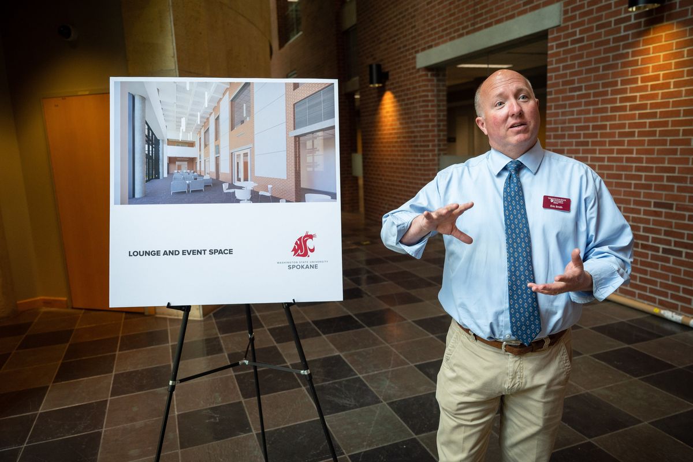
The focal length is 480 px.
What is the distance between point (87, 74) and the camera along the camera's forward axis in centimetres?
443

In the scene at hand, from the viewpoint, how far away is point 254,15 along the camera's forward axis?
5848 millimetres

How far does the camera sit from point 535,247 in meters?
1.50

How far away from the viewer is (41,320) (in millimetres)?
4582

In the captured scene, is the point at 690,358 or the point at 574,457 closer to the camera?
the point at 574,457

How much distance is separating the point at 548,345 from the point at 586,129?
3771 mm

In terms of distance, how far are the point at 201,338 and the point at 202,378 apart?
28.8 inches

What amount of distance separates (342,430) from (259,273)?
1116mm

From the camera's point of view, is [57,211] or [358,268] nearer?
[57,211]

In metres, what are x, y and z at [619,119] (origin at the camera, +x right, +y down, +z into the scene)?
(2.44, -1.00, 4.29)

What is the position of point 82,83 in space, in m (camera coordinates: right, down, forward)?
(-2.45, -1.37, 4.45)

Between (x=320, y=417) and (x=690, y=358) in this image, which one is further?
(x=690, y=358)

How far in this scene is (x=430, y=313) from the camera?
439cm

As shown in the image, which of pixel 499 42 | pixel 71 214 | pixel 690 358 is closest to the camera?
pixel 690 358

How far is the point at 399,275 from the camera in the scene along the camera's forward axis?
18.7 ft

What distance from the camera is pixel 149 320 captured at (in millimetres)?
4457

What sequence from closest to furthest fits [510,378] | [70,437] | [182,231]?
1. [510,378]
2. [182,231]
3. [70,437]

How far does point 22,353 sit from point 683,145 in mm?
5472

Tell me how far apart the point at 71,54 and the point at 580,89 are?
4.83 metres

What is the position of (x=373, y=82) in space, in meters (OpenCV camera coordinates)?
(0.47, -2.63, 8.46)

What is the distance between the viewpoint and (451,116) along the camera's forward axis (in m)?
7.36

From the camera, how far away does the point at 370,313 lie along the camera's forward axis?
442 cm

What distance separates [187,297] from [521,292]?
1.36 metres
